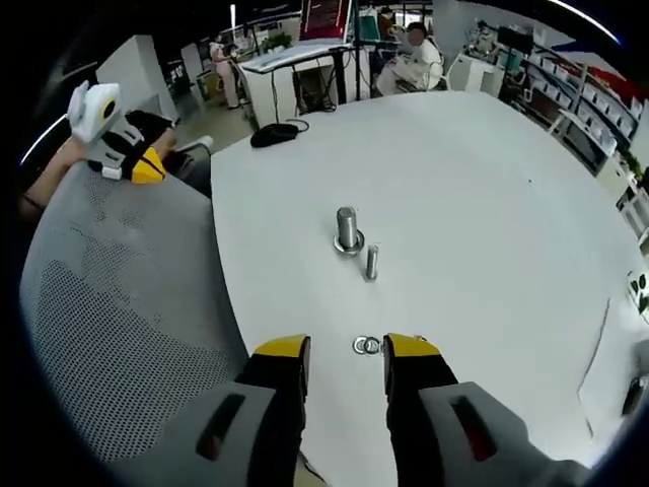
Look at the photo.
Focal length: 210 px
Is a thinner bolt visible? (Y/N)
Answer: Y
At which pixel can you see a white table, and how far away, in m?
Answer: (476,202), 0.295 m
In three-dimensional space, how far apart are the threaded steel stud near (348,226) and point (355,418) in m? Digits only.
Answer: 0.199
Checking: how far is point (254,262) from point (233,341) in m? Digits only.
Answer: 0.110
